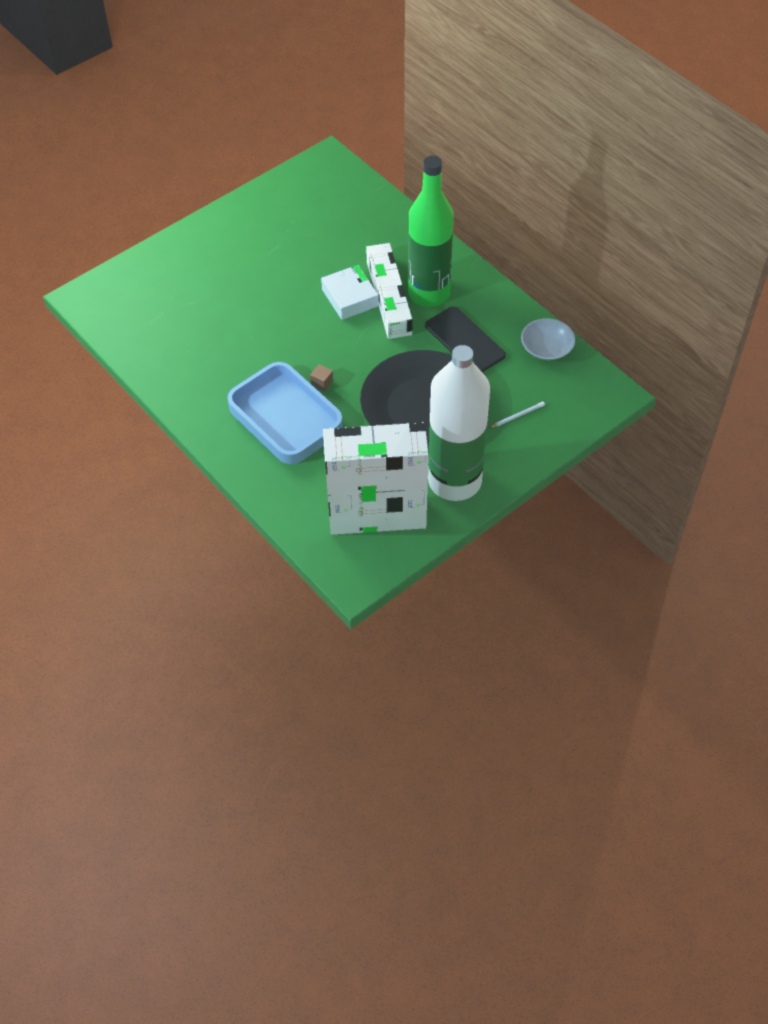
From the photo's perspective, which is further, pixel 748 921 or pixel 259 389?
pixel 748 921

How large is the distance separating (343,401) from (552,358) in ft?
1.204

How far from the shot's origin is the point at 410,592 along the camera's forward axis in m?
2.906

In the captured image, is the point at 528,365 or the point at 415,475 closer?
the point at 415,475

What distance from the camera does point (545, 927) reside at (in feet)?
8.184

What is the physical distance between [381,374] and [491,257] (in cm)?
66.0

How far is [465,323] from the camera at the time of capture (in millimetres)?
2353

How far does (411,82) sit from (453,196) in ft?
0.819

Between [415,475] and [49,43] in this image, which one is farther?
[49,43]

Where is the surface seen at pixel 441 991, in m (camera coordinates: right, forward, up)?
(0.105, 2.431, -0.877)

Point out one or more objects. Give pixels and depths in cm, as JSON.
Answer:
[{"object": "tray", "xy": [284, 412], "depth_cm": 225.0}, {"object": "box", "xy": [376, 477], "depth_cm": 199.4}]

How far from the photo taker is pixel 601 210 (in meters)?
2.429

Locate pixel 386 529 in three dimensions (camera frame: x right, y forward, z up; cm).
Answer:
(0.4, 211.3, -2.8)

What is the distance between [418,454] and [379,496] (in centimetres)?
11.5

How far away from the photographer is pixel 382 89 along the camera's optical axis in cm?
385.7

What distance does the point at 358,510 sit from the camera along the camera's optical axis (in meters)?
2.063

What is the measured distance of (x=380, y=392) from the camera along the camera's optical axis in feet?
7.428

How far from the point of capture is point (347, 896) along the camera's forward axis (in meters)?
2.531
